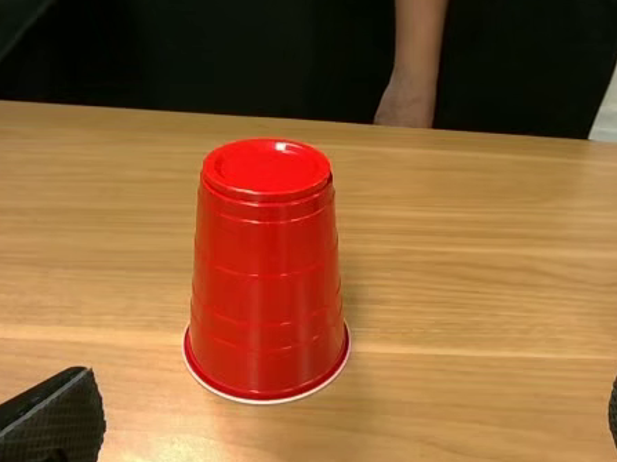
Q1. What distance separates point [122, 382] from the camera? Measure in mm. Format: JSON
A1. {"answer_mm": 291}

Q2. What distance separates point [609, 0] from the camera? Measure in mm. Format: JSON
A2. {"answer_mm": 566}

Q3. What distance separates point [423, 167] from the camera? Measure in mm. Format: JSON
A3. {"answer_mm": 524}

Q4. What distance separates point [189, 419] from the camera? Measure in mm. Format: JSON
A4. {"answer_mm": 272}

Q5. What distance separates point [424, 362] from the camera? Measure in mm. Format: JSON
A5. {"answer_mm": 308}

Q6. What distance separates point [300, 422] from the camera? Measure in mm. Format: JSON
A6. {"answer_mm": 272}

